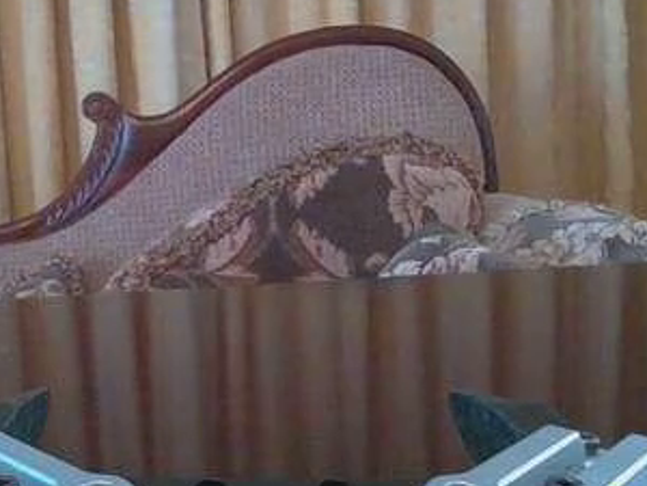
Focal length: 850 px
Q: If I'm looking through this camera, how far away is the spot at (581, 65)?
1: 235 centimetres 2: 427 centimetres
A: 1
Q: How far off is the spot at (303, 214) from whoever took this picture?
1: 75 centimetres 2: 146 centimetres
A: 2
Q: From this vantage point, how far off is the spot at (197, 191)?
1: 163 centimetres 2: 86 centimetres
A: 1
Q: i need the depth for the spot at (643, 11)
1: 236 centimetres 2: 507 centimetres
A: 1
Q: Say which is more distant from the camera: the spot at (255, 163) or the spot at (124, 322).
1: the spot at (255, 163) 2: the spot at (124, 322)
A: 1
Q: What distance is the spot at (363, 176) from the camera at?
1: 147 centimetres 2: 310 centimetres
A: 1
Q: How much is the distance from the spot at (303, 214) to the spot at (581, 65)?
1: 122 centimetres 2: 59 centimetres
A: 1
